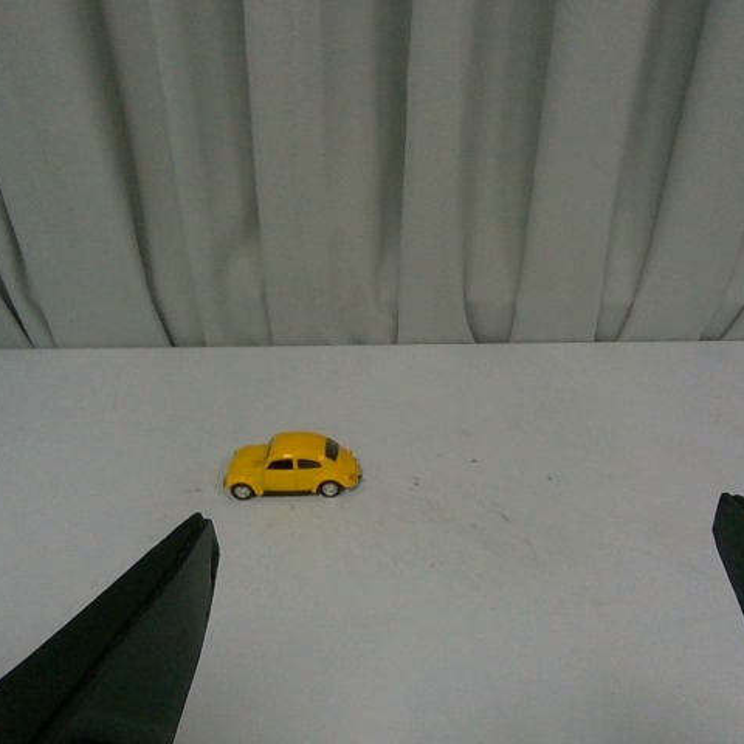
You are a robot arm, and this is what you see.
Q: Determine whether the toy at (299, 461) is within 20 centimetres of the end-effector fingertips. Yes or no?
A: no
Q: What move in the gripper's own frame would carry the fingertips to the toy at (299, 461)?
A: left 7.4 centimetres; down 21.0 centimetres; forward 28.7 centimetres
